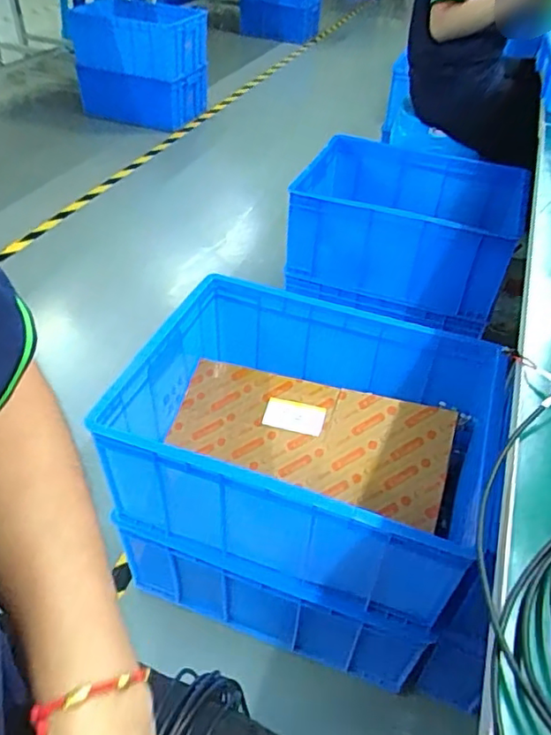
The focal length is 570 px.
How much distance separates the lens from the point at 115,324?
215.7 cm

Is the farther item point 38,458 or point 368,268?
point 368,268

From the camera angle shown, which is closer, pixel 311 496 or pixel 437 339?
pixel 311 496

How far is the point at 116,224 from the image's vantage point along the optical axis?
2229 millimetres

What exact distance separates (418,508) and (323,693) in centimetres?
38.4

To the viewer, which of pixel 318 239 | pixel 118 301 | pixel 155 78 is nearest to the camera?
pixel 318 239

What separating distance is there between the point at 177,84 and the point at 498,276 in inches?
78.45

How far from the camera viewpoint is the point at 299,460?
3.006ft

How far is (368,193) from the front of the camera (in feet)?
5.38

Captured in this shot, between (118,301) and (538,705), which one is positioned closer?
(538,705)

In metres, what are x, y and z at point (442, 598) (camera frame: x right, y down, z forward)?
(0.215, 0.297, 0.731)

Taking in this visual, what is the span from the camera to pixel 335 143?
1566 mm

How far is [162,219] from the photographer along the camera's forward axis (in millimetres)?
2243

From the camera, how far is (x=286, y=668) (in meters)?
0.98

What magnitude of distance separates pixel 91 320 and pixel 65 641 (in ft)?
6.58

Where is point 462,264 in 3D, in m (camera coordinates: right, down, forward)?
(0.422, -0.232, 1.286)

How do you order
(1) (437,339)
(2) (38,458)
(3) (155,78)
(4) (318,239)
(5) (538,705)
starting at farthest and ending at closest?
(3) (155,78)
(4) (318,239)
(1) (437,339)
(2) (38,458)
(5) (538,705)

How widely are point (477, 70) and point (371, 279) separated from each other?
2.574 ft

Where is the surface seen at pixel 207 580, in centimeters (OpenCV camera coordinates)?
(-11.9, 37.4, 99.9)

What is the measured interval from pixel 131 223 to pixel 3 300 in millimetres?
2046

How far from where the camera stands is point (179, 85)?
263.4 centimetres

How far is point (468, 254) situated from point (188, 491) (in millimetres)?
827

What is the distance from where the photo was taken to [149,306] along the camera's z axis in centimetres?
214.4
